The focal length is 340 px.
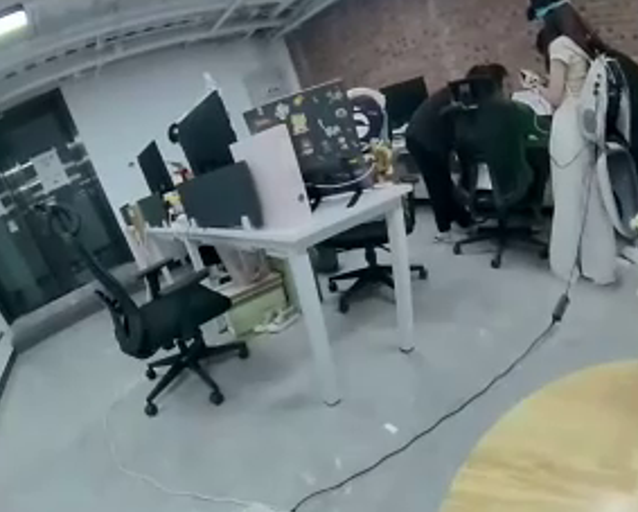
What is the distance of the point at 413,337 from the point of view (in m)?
1.652

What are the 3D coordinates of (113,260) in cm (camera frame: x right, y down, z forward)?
(-256.2, -5.6, 385.9)

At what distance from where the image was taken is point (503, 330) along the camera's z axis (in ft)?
5.580

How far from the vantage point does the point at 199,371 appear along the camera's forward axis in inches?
62.10

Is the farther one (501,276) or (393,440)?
(501,276)

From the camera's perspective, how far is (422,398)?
1.351 m

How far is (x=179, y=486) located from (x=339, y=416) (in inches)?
28.21

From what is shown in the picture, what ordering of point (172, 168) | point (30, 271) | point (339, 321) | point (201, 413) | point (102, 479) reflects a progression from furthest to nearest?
1. point (30, 271)
2. point (172, 168)
3. point (339, 321)
4. point (201, 413)
5. point (102, 479)

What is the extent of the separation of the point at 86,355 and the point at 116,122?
115.40 inches

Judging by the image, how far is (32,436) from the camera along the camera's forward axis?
1368mm

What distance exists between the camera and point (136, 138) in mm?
3894

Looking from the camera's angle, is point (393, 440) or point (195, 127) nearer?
point (393, 440)

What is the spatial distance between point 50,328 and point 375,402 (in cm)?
373.4

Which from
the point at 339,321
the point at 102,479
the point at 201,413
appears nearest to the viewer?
the point at 102,479

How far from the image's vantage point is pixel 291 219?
47.04 inches

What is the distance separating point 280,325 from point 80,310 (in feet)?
9.210

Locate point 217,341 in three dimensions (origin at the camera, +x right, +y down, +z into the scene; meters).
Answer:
(-0.643, 0.543, 2.093)

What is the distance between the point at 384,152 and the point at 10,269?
425.2cm

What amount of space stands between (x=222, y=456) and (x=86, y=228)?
3705mm

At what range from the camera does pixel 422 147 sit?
2.738m

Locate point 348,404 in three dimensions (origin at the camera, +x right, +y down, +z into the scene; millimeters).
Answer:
(148, 611, 1376)

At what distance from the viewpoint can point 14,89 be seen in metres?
2.658

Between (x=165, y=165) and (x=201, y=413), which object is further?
(x=165, y=165)
